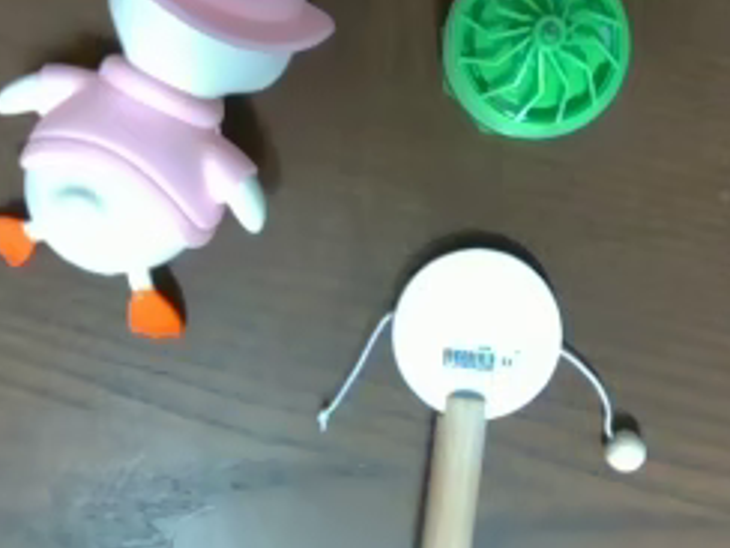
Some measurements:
<question>How far away does the pink duck toy at column 163, row 112 sit from the point where this was shot, in centimetres? Leave out the unit.</question>
<answer>25.1</answer>
<question>i need the depth for the wooden handle at column 453, row 504
Give it in centimetres. Leave out the unit.</question>
<answer>28.1</answer>
<question>What is the distance between the camera and the green ridged disc at column 540, row 46, in centimetres? Leave out the unit.</question>
<answer>26.2</answer>
<question>Compute the depth of the surface at column 632, row 73 in camera coordinates. Give it in centimetres. Leave out the unit.</question>
<answer>29.5</answer>
<question>How far does the pink duck toy at column 163, row 112 sit from the green ridged disc at column 540, row 46, in centimetres? Leave out the unit.</question>
<answer>10.1</answer>
